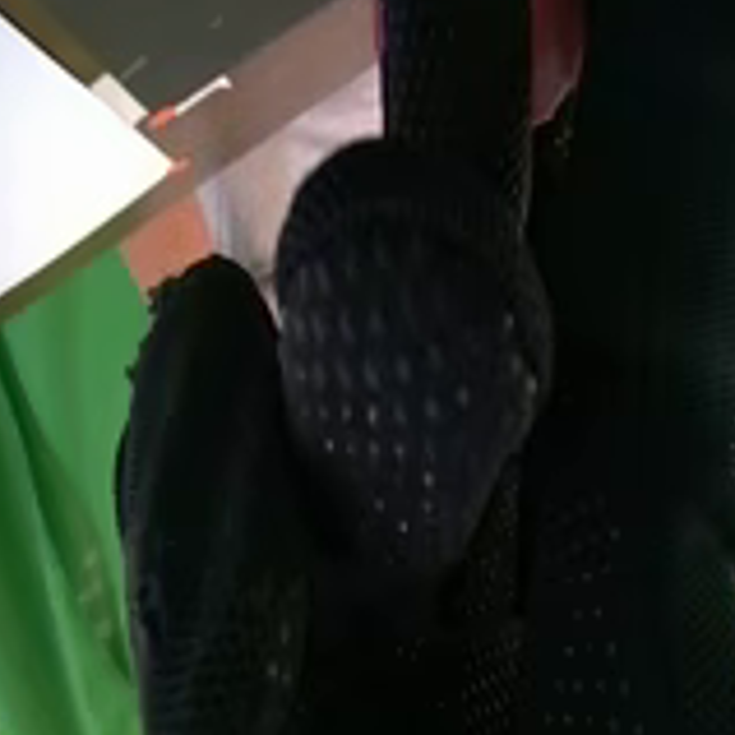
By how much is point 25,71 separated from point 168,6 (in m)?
0.04

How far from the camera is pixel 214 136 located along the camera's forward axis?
26.8 cm

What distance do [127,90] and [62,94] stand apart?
0.077ft

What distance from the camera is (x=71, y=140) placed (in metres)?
0.19

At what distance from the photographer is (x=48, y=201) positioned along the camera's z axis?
0.23 metres

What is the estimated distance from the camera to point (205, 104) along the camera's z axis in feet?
0.76

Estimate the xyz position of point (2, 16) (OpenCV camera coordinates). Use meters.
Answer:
(-0.087, -0.047, 0.127)

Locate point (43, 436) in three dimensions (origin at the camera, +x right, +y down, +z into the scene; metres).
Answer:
(-0.691, 0.083, 1.149)

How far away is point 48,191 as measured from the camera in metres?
0.22

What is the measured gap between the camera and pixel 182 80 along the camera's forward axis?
0.20 m

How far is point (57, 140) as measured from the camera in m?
0.19

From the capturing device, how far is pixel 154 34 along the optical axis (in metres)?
0.17

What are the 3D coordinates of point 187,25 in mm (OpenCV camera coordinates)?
(-60, -64, 174)

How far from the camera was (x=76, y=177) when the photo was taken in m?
0.22
